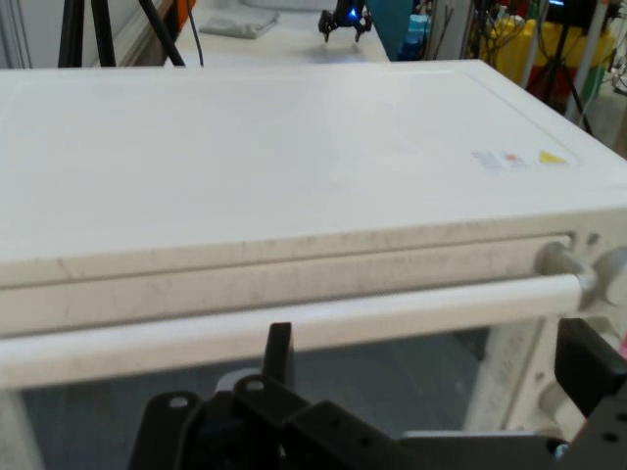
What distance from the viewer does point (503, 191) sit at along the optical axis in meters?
0.388

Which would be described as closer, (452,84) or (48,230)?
(48,230)

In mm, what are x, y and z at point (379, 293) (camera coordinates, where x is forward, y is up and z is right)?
(366, -37, 40)

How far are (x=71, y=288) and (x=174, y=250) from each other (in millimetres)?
57

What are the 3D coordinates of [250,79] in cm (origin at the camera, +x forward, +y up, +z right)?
(55.7, 14.5, -6.0)

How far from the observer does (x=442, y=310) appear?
0.319 m

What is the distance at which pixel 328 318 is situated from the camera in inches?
12.19

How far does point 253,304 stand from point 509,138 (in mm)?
248

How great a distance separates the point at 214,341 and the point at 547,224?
216mm

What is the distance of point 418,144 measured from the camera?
44.7 cm

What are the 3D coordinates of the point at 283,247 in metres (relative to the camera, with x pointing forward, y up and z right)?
(0.334, -0.007, -0.017)

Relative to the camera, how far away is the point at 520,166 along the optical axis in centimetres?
41.9

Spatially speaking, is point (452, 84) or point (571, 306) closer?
point (571, 306)

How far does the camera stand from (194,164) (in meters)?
0.402

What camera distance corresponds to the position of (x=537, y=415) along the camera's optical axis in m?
0.491

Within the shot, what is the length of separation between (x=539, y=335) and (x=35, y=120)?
40.3 centimetres

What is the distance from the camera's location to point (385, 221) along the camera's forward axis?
0.352m

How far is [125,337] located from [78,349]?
0.070 feet

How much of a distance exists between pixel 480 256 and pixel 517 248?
25 mm

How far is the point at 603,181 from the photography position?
40.5 centimetres

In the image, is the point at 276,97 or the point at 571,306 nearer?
the point at 571,306
